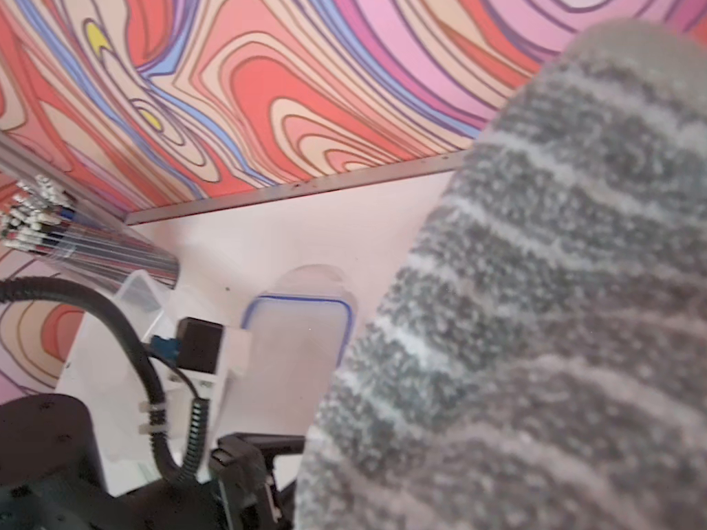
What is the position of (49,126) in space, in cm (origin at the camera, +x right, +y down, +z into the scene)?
(-41.2, -17.4, 63.4)

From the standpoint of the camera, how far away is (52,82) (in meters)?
0.558

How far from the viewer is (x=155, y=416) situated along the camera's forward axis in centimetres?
27.7

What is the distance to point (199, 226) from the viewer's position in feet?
2.167

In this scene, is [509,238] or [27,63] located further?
[27,63]

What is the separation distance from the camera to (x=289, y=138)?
55.7cm

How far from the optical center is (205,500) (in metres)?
0.271

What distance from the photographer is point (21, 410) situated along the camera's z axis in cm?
22.5

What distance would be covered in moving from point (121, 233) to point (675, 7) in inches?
23.32

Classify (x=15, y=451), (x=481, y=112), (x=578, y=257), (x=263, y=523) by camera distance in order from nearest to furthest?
(x=578, y=257) < (x=15, y=451) < (x=263, y=523) < (x=481, y=112)

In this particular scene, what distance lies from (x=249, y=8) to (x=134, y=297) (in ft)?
1.142

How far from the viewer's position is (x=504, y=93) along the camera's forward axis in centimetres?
44.2

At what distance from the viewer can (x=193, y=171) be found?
2.142ft

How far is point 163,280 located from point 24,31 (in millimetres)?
292

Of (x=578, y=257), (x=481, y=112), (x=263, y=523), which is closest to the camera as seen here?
(x=578, y=257)

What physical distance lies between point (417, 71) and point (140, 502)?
393 mm

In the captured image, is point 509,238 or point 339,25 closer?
point 509,238

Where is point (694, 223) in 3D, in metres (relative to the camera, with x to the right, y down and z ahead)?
(0.050, -0.006, 0.068)

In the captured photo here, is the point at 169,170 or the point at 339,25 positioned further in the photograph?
the point at 169,170

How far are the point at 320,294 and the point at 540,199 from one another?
0.426 metres

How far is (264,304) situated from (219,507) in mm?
278

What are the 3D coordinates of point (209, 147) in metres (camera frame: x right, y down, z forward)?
(-0.186, -0.140, 0.602)

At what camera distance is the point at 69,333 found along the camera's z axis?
2.468 feet
